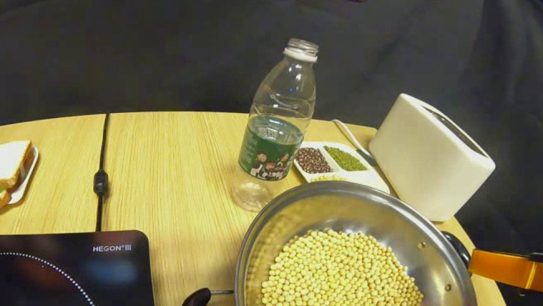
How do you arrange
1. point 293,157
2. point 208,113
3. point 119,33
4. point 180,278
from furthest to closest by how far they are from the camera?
1. point 208,113
2. point 119,33
3. point 293,157
4. point 180,278

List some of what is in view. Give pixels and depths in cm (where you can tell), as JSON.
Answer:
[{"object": "black induction cooktop", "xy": [32, 292], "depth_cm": 11.0}, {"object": "water bottle", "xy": [277, 125]}, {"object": "steel pot", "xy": [331, 204], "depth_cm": 28.4}, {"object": "black cable", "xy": [100, 175]}, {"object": "white toaster", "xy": [431, 155], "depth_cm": 37.0}, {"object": "plate", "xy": [21, 189], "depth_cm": 21.7}]

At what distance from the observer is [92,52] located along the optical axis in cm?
37.5

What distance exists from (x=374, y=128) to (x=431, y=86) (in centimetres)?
25.3

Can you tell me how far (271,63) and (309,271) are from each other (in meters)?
0.438

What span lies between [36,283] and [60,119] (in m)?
0.380

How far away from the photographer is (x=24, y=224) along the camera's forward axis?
0.630 ft

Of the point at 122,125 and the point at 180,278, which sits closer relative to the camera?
the point at 180,278

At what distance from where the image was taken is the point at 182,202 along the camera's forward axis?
11.85 inches

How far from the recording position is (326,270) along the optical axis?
0.820 ft

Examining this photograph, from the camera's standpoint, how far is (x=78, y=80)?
1.303ft

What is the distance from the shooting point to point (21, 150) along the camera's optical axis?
0.794ft

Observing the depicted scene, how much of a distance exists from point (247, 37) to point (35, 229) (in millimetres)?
487

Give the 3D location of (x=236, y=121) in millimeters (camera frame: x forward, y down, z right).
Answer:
(500, -69, -66)

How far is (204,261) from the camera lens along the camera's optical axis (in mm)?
243

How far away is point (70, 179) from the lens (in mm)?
272

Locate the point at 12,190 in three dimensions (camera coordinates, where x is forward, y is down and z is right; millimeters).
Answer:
(205, 31, -316)

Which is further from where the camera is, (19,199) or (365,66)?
(365,66)
